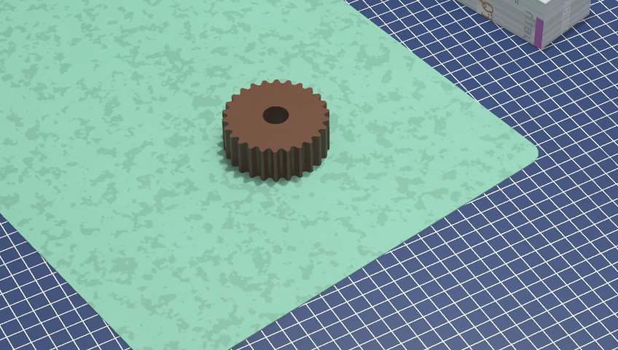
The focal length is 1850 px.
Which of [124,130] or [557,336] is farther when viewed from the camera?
[124,130]

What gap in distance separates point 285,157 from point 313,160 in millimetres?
23

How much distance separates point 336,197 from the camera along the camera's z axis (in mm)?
1030

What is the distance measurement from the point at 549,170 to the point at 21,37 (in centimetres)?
33.5

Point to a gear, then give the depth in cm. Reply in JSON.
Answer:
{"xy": [275, 130], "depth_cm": 103.6}

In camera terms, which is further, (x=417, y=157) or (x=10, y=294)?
(x=417, y=157)

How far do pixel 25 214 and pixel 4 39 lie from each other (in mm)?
153

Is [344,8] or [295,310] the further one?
[344,8]

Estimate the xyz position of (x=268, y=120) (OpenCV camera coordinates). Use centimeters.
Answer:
(-2.3, -3.1, 105.6)

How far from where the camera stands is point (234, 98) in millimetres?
1056

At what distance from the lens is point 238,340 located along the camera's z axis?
95.6 centimetres

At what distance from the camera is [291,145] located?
1027mm

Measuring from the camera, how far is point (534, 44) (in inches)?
44.09

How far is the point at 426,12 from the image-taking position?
1.146 m

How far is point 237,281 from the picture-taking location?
3.234 ft

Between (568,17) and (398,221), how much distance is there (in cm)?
19.4

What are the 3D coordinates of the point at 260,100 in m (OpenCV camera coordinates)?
(-0.028, -0.043, 1.054)

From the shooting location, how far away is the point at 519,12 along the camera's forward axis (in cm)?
111.5
